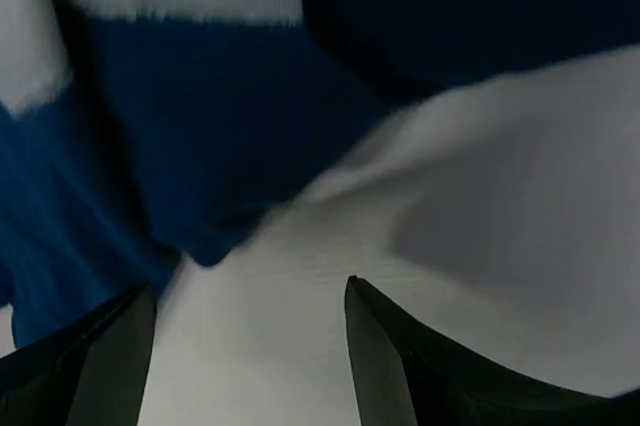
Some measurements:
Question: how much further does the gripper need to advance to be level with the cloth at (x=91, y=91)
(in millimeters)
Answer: 31 mm

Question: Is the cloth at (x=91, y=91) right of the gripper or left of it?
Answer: Left

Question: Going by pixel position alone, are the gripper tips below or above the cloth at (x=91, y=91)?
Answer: Below

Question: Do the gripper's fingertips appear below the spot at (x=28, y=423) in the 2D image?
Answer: No

